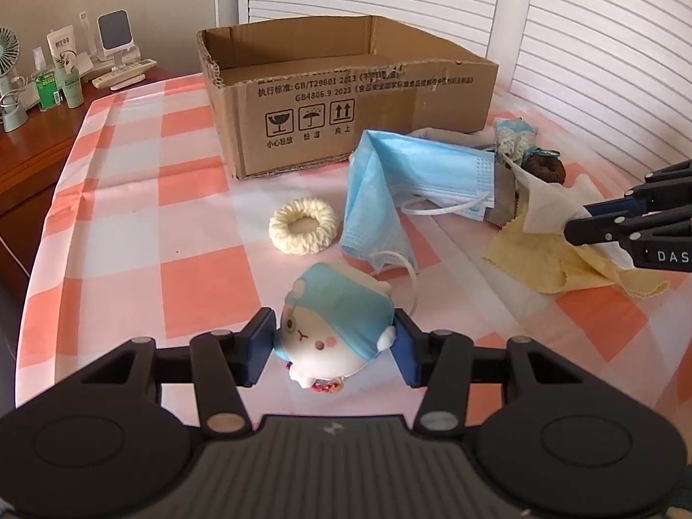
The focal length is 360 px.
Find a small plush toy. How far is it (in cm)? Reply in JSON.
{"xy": [337, 312], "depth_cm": 12.1}
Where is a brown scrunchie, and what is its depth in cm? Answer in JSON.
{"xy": [546, 167], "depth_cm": 28.2}
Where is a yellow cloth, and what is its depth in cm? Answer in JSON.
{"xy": [543, 262], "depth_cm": 20.8}
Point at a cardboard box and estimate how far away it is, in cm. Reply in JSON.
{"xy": [294, 88], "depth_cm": 22.7}
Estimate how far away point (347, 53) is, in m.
0.47
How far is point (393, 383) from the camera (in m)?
0.16
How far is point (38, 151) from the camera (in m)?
0.40
